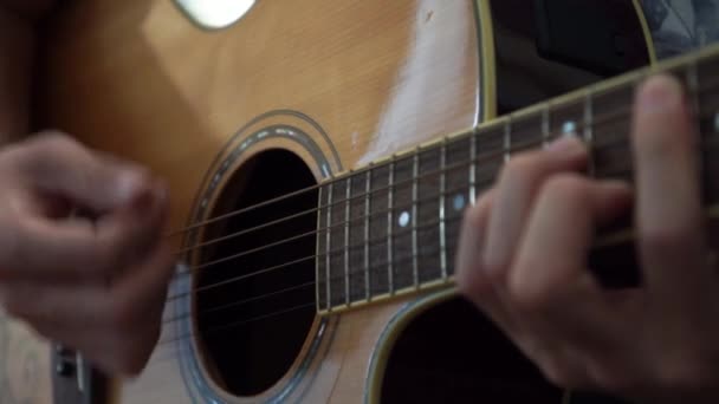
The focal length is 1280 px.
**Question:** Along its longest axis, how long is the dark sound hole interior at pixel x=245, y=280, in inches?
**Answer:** 3.9

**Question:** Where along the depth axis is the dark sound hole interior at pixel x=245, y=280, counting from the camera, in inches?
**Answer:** 20.5

